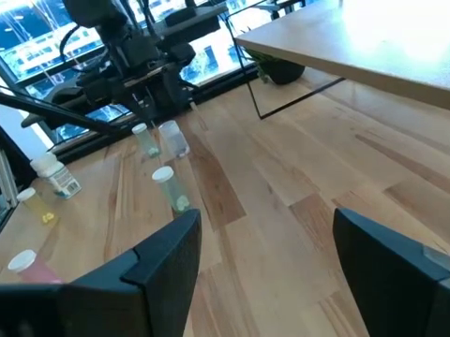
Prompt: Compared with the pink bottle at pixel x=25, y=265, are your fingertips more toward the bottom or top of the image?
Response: Top.

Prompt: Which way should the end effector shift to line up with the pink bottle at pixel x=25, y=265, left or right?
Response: Left.

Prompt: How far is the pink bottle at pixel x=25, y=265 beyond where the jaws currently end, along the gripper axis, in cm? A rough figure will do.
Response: 17 centimeters.

